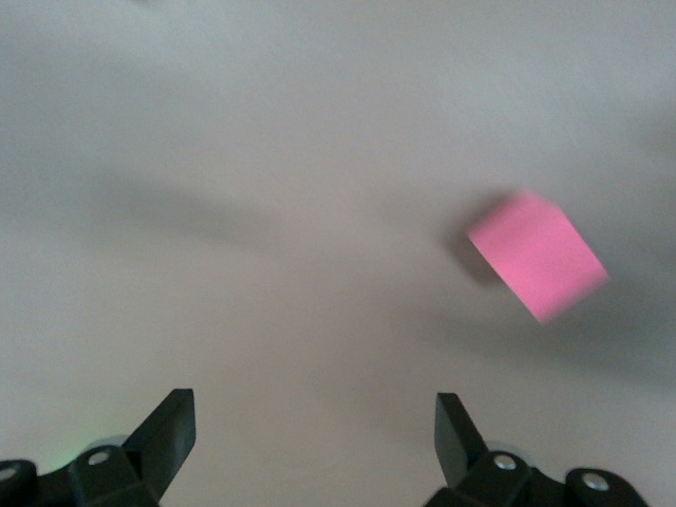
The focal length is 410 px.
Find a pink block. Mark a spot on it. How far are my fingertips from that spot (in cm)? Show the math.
Where the fingertips would meet: pixel (315, 412), depth ≈ 16.4 cm
Pink block: pixel (529, 242), depth ≈ 28.8 cm
Ahead = object depth − fingertip depth = 28.8 − 16.4 = 12.4 cm
Right of the fingertips ≈ 14.3 cm
Down from the fingertips ≈ -7.3 cm
Distance = √(ahead² + right² + down²) = √(12.4² + 14.3² + (-7.3)²) = 20.3 cm
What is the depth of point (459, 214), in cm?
34.0
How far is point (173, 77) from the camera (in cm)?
30.8
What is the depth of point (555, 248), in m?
0.284
